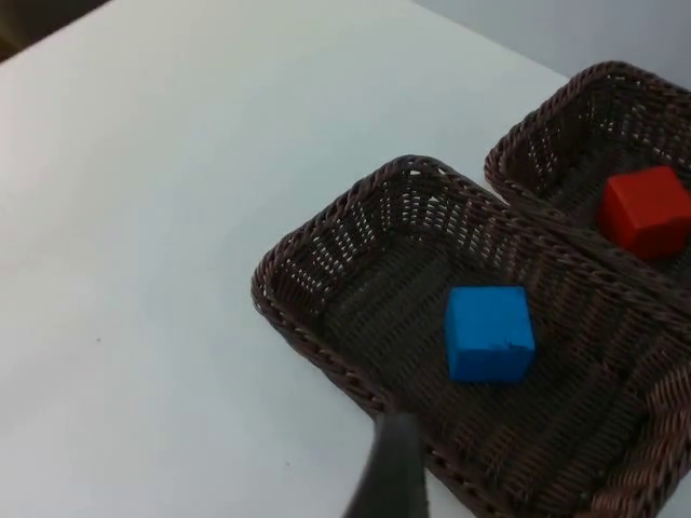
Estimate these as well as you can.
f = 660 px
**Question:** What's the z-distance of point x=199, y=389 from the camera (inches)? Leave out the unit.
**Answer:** 19.4

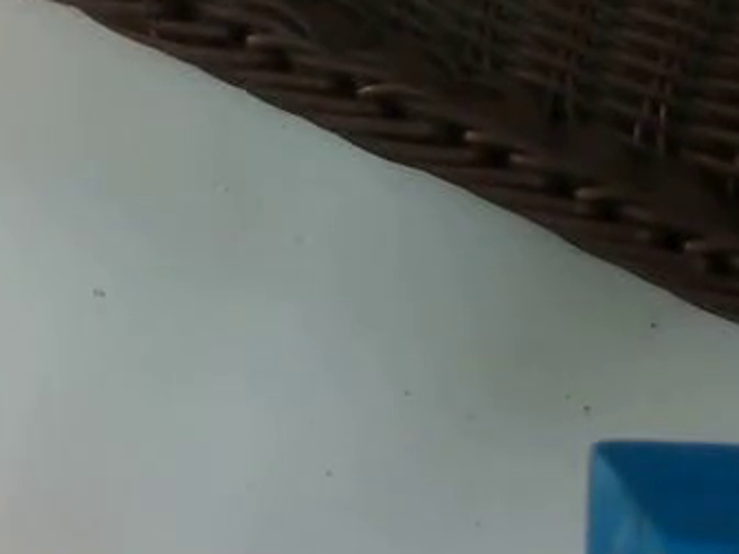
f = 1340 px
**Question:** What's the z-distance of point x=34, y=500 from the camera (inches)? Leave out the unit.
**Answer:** 12.6

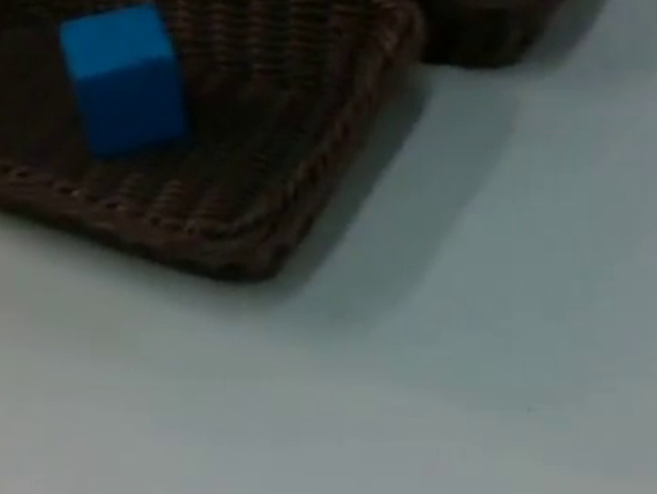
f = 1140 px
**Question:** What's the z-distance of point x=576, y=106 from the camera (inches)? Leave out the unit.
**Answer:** 24.2

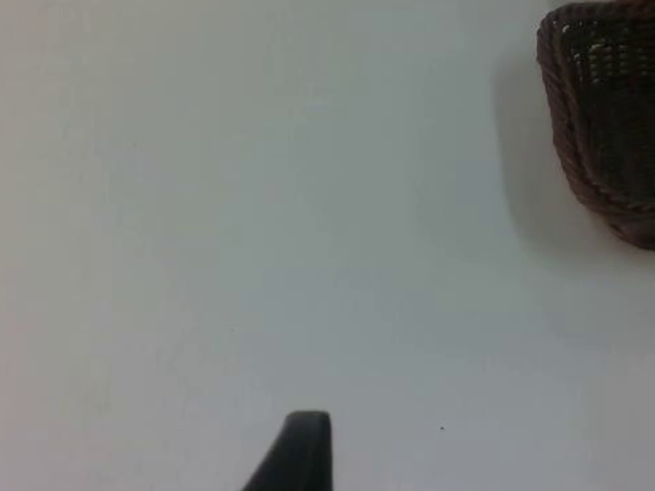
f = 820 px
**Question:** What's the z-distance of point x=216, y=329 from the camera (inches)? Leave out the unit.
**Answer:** 18.7

